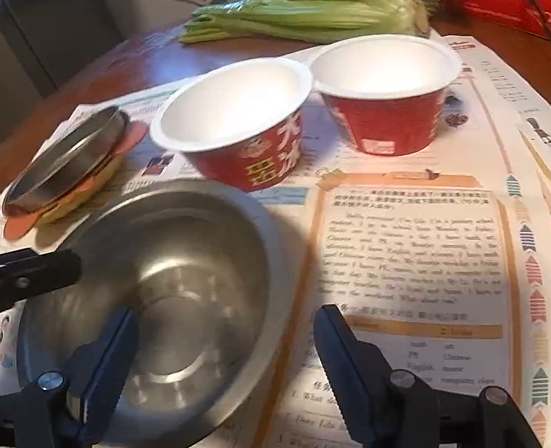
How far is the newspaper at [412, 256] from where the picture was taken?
16.6 cm.
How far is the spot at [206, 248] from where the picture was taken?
18.0 cm.
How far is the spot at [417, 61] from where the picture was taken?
21.7 cm.
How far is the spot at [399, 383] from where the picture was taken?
7.4 cm.
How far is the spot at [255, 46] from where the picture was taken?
41.2 cm.
